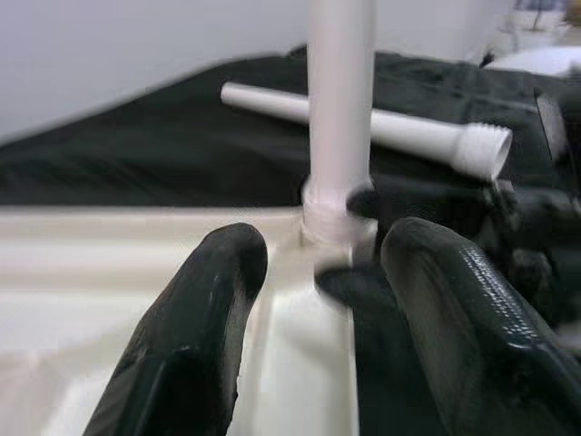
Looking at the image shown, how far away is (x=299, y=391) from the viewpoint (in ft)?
0.549

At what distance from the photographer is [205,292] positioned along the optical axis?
0.212 feet

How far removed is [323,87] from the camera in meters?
0.196

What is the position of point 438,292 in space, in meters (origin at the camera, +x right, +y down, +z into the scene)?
(0.027, 0.014, 0.069)

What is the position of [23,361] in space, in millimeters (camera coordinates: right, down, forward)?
(-142, 76, 195)

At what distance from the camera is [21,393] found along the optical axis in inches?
7.13

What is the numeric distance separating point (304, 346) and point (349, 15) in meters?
0.162

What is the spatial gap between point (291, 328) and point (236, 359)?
0.121 metres

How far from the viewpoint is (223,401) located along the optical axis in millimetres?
65

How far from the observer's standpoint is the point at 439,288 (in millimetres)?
68

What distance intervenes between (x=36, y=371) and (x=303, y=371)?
139 millimetres

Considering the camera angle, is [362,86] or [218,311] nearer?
[218,311]

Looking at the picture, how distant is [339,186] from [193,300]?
0.165 m

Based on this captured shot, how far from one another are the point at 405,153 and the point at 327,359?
0.230m

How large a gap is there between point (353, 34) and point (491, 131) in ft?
0.591

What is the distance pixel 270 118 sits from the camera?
0.433 meters

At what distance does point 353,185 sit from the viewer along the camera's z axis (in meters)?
0.219

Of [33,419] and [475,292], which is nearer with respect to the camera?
[475,292]

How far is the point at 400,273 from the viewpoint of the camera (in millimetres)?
86

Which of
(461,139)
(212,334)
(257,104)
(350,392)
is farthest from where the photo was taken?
(257,104)

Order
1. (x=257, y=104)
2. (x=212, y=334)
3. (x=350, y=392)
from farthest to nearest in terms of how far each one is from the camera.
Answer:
(x=257, y=104) → (x=350, y=392) → (x=212, y=334)

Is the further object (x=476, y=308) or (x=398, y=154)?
(x=398, y=154)

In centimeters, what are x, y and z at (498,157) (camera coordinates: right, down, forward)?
(16.1, -4.7, 28.7)
